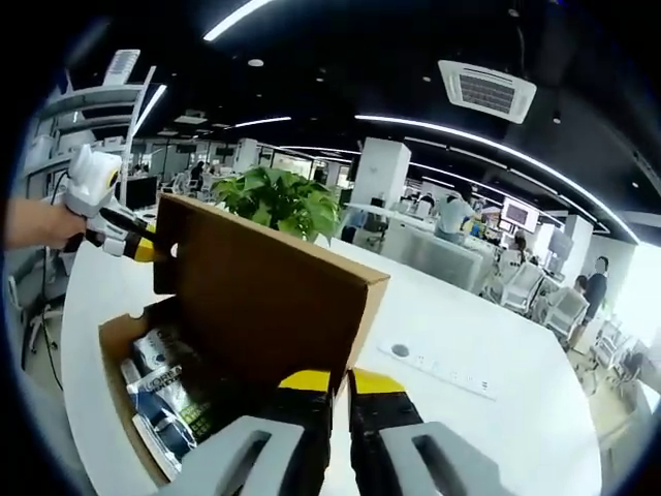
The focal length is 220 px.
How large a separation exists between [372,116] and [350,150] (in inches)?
75.16

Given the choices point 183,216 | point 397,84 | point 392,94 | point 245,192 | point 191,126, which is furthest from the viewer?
point 191,126

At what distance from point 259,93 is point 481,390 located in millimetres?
4916

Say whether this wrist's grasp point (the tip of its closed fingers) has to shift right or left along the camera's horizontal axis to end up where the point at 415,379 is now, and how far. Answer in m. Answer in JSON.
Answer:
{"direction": "right", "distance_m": 0.128}

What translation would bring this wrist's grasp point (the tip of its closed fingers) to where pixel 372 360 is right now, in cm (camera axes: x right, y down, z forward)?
(4.9, 12.2, 25.8)

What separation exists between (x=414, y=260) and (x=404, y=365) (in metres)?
0.77

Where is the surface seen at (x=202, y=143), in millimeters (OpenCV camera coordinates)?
(-4129, -3720, 4800)

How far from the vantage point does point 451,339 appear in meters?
0.49

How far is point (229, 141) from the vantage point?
5345 millimetres

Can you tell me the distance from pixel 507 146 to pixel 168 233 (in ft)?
14.68

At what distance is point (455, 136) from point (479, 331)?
4.77 meters

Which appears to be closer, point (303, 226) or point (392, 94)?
point (303, 226)

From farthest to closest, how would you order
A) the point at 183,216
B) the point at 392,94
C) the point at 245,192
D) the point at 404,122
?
the point at 404,122
the point at 392,94
the point at 245,192
the point at 183,216

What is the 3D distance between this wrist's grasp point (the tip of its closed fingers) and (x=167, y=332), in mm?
286

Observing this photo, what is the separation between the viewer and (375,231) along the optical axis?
460.0cm

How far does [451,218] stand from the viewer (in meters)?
2.35

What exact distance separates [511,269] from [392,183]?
12.750 feet

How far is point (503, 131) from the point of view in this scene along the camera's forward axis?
223.3cm

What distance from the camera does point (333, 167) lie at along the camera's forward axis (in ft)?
19.06

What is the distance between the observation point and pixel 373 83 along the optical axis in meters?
2.32

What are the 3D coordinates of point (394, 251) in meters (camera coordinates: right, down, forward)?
(0.776, -0.221, 3.098)

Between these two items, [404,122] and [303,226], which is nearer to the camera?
[303,226]

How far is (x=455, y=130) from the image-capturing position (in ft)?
9.52

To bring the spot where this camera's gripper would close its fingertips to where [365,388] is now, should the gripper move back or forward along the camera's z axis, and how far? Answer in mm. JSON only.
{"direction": "back", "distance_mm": 42}

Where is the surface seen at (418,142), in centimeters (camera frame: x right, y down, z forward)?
(196.3, -313.5, 457.9)

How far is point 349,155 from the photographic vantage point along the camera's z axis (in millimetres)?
5616

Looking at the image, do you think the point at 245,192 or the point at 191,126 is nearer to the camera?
the point at 245,192
